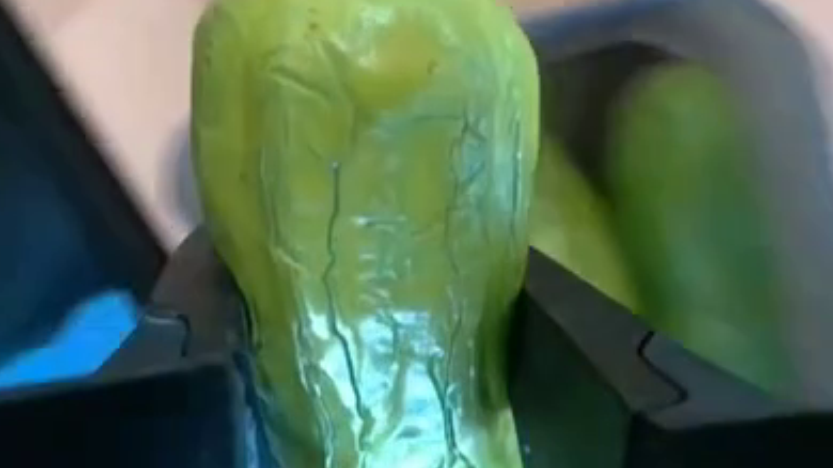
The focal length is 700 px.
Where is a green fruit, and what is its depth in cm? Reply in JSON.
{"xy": [366, 75], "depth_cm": 7.2}
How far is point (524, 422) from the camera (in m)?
0.088
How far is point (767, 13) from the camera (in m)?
0.213
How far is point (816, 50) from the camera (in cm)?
21.0
